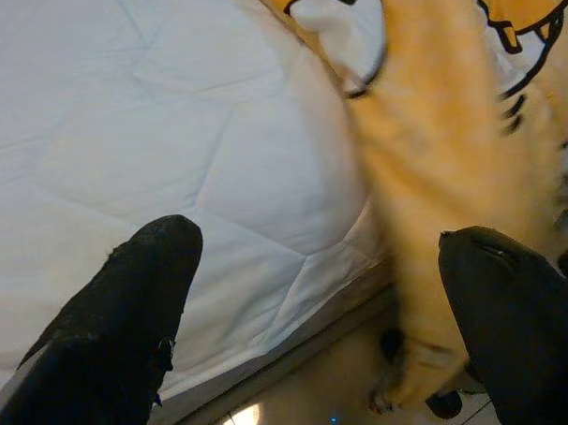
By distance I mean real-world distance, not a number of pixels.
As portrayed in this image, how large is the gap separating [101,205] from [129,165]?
0.107 ft

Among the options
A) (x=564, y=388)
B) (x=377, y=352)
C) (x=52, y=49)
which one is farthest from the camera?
(x=377, y=352)

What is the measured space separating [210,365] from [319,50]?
0.252 metres

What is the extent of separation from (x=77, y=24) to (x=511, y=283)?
0.372m

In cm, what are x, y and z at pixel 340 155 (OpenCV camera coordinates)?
(4.1, -4.1, 27.4)

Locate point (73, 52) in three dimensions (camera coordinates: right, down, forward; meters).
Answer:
(-0.169, -0.128, 0.305)

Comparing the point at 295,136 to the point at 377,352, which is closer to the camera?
the point at 295,136

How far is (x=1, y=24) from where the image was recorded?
322mm

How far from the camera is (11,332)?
0.220 meters

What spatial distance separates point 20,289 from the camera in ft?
0.736

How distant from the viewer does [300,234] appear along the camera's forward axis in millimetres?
268

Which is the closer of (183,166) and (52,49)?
(183,166)

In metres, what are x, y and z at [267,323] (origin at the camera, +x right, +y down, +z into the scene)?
(-0.012, 0.083, 0.286)

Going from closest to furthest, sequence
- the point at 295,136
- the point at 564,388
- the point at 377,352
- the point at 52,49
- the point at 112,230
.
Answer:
the point at 564,388, the point at 112,230, the point at 295,136, the point at 52,49, the point at 377,352

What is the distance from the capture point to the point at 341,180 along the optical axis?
0.273 m

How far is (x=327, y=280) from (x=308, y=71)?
16.1cm

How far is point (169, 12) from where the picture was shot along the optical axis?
0.326m

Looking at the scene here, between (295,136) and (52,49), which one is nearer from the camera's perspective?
(295,136)

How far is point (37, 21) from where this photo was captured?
324 mm

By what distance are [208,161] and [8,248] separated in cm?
13.1

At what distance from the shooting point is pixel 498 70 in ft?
0.934

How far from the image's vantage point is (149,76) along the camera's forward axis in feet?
0.960

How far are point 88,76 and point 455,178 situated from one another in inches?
11.08
